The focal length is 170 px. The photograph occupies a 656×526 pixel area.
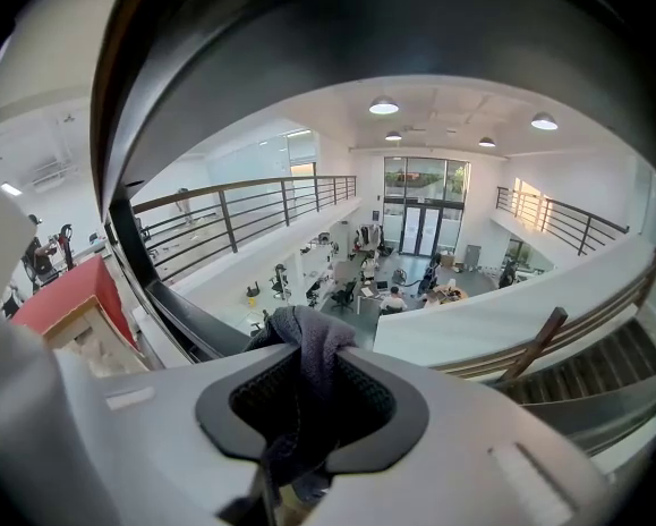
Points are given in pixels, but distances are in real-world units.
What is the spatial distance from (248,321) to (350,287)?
9.750 ft

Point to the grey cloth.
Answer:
(314,325)

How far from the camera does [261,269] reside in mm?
2038

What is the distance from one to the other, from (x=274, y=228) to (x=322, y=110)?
2741 mm

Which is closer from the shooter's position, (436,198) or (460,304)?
(460,304)

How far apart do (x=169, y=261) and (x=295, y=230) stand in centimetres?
178.0

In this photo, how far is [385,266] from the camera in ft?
19.679

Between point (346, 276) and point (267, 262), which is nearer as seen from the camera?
point (267, 262)

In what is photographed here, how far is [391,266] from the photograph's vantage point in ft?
19.647

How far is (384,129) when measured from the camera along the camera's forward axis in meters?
3.959

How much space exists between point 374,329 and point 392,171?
5.273 m

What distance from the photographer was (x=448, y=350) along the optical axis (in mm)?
1578

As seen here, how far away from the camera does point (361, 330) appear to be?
375.7 cm

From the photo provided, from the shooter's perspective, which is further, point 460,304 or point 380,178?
point 380,178

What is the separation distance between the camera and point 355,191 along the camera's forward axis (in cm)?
610.2

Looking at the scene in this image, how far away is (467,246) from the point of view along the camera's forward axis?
211.29 inches

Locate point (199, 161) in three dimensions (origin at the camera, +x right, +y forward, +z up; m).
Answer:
(-4.429, 4.574, 3.568)

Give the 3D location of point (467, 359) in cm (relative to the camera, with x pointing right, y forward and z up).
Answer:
(163.5, 151.2, -112.1)
